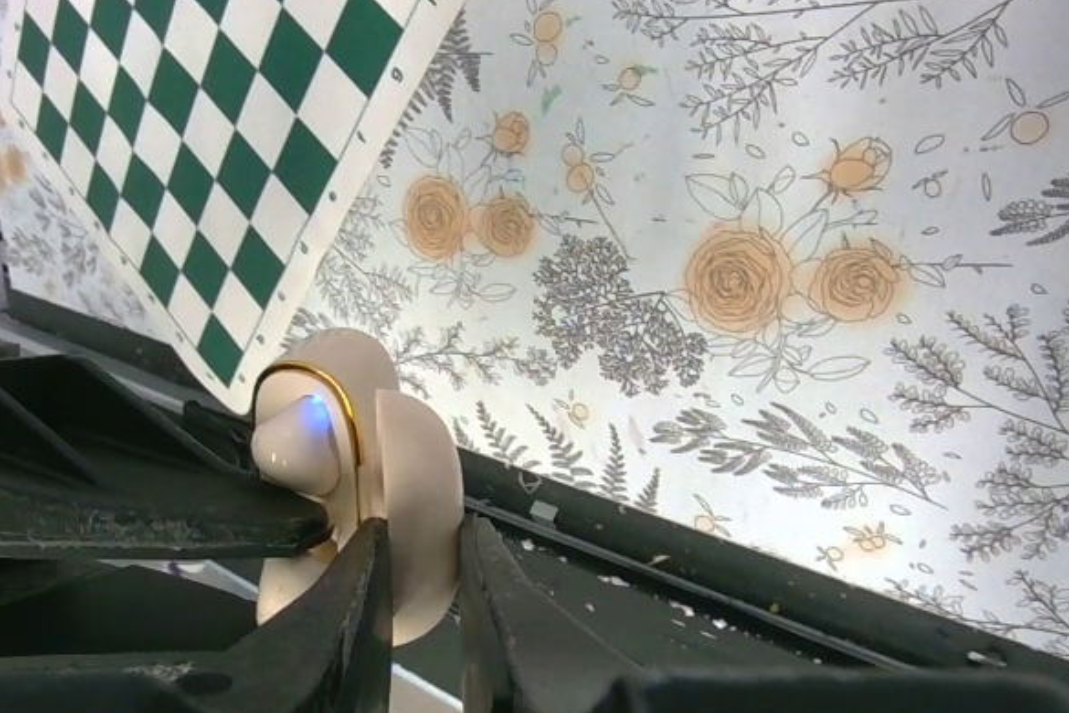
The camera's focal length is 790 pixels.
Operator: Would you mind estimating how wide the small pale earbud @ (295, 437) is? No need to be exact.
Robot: 16 millimeters
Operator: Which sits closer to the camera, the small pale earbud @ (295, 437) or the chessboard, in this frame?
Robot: the small pale earbud
